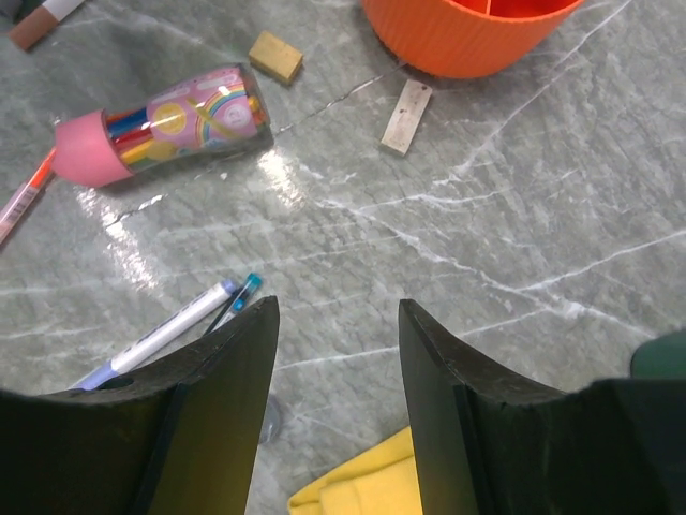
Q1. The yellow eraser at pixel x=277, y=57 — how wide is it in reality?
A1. 2.6 centimetres

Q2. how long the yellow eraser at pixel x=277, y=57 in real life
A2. 3.6 centimetres

